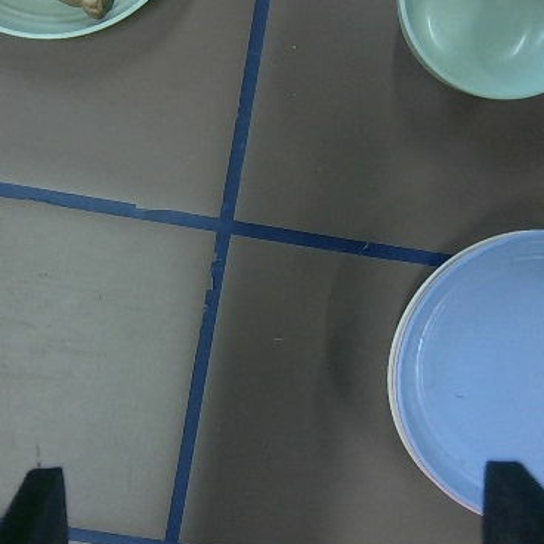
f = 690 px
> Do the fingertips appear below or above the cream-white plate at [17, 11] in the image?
Below.
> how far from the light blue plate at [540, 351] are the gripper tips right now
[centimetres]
39.7 centimetres.
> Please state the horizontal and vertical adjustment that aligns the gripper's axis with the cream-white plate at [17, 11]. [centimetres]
Left 15.0 centimetres, up 17.3 centimetres.
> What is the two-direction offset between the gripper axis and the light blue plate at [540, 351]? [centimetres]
Right 21.6 centimetres, down 6.3 centimetres.
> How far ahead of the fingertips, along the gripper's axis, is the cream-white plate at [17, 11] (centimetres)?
32.5 centimetres.
